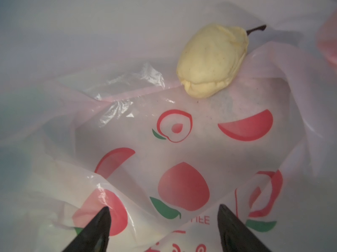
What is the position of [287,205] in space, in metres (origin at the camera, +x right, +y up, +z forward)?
(0.125, -0.078, 0.153)

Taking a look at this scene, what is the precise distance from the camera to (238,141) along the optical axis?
7.07 inches

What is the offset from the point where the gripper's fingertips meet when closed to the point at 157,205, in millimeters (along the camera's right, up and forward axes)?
(-9, -43, 88)

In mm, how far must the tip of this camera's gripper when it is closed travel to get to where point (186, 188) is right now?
93

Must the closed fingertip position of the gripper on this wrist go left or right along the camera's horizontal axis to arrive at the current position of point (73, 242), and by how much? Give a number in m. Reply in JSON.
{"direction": "left", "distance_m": 0.038}

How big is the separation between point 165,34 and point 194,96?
0.133 m

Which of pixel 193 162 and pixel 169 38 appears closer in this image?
pixel 193 162

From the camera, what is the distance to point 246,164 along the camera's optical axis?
0.171m

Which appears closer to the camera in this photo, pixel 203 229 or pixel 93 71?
pixel 203 229

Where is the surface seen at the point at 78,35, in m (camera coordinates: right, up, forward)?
(-0.198, 0.185, 0.308)

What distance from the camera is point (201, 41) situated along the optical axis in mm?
161

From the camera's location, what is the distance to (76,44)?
0.990 ft

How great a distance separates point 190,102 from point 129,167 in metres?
0.124

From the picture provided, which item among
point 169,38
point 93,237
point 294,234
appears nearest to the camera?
point 93,237

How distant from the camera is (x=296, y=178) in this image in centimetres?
15.8

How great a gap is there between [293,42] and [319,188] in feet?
0.553

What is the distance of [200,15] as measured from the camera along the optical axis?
24.2 centimetres

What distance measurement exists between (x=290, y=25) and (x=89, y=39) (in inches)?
13.56

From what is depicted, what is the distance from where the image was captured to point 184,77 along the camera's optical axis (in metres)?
0.174

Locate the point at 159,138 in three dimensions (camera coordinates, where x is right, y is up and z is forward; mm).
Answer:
(-13, -18, 203)

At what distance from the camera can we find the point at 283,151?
16.7 centimetres

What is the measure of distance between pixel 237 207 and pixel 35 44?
0.520 meters

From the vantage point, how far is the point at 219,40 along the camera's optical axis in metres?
0.156

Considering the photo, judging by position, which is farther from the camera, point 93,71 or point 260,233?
point 93,71

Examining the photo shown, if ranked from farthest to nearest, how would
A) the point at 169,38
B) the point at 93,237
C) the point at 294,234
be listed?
1. the point at 169,38
2. the point at 294,234
3. the point at 93,237

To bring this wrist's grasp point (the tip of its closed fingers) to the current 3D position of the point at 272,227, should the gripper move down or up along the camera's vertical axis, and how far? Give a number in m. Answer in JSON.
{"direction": "down", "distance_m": 0.046}

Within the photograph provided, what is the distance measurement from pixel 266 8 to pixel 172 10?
144 mm
